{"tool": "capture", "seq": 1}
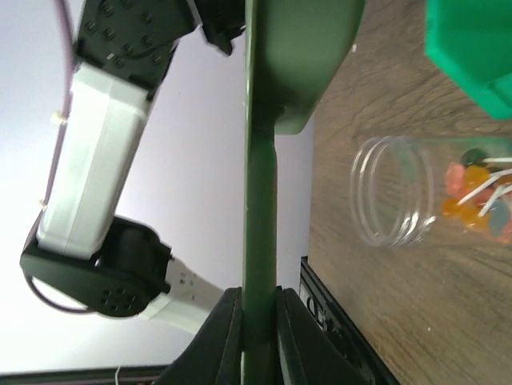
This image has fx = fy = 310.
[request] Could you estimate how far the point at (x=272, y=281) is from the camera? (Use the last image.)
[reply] Its depth is about 82 millimetres.
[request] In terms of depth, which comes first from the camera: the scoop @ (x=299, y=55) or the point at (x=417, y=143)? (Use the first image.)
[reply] That would be the scoop @ (x=299, y=55).
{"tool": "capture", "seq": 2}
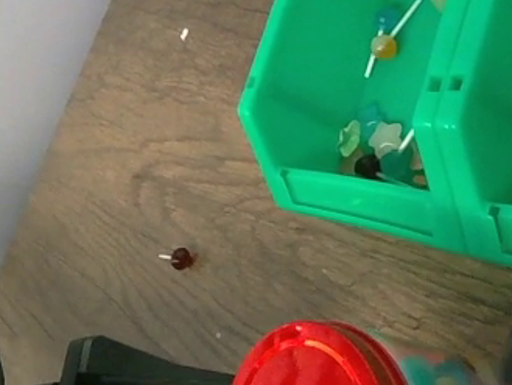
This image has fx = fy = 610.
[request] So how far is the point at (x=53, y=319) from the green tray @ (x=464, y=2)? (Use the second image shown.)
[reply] Close to 464 millimetres.
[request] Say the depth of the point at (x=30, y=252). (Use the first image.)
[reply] I'd estimate 288 millimetres.
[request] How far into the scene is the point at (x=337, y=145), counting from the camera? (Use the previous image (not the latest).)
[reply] Somewhere near 552 millimetres.
